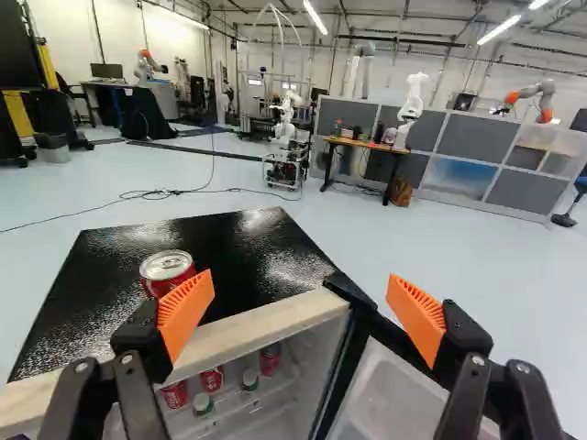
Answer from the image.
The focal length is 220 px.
closer one (the fridge at (249, 248), the red soda can at (167, 269)):
The red soda can.
measured depth of the point at (61, 105):
303 cm.
depth at the point at (135, 107):
438 cm.
the point at (476, 299) camera depth:
163 cm.
viewer distance to the point at (441, 264):
197 cm.
